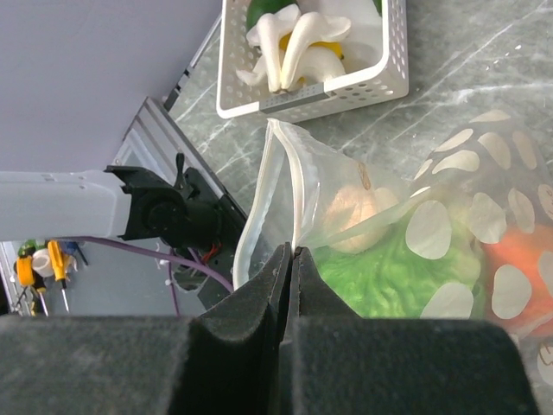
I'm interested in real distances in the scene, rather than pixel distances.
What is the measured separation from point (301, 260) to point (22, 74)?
2.005ft

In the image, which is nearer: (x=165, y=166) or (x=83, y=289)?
(x=165, y=166)

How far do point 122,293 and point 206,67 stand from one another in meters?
0.39

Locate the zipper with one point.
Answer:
[297, 186]

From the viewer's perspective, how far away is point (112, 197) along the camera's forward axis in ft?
1.26

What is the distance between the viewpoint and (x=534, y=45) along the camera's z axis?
0.32 m

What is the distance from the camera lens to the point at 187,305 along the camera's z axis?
1.773 ft

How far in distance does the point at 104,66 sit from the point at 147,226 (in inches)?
13.47

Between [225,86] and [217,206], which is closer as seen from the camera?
[225,86]

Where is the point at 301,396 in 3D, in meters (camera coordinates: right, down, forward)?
(0.002, 0.015, 0.029)

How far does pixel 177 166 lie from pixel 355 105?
28.0cm

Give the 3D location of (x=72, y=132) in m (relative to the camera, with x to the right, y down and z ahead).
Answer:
(-0.343, -0.126, 0.658)

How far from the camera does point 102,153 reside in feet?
2.34

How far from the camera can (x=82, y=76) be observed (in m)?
0.61

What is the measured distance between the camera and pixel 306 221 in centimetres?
14.9

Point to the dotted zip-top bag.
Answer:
[453, 242]

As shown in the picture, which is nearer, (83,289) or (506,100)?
(506,100)

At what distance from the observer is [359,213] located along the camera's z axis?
0.18 m

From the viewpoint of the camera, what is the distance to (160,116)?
65.2cm
